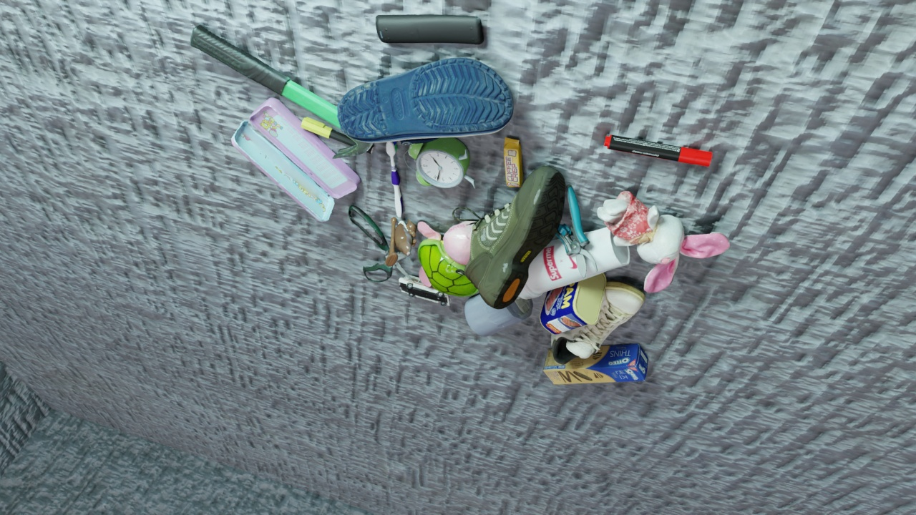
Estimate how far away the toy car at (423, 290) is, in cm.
133.8
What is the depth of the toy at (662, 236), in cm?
100.6
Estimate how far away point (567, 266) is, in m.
1.065
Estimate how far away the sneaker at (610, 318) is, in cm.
121.7
